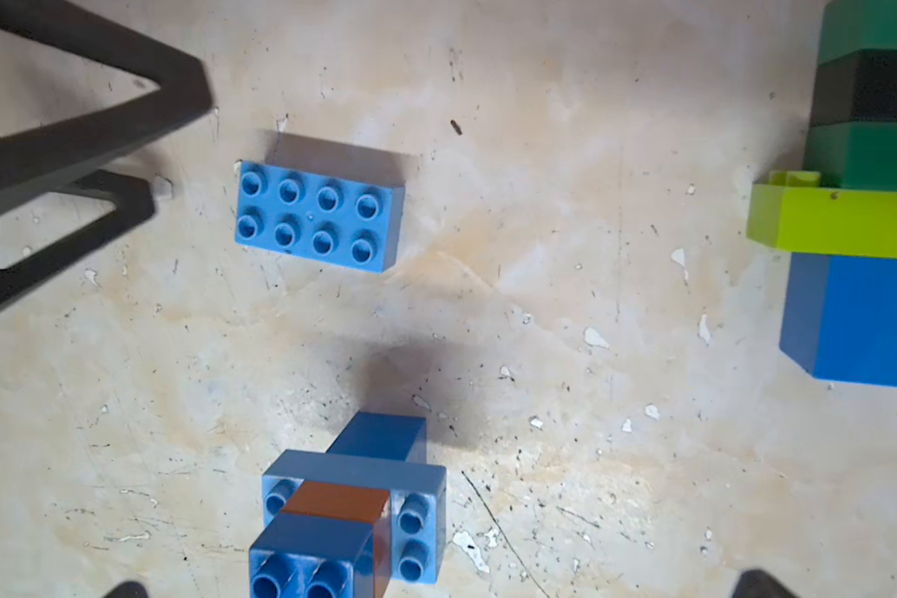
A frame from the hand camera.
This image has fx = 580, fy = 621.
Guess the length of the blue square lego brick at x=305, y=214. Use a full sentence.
Measured end to end, the blue square lego brick at x=305, y=214 is approximately 67 millimetres.
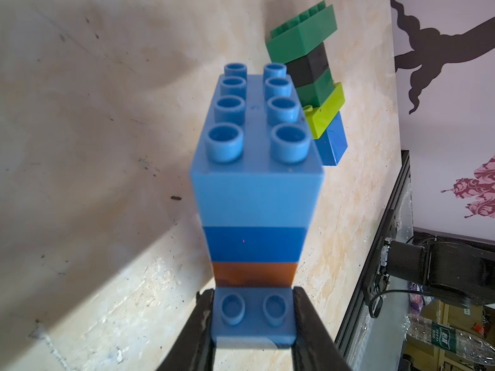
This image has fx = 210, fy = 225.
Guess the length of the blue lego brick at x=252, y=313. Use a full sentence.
Measured end to end, the blue lego brick at x=252, y=313 is approximately 30 millimetres.
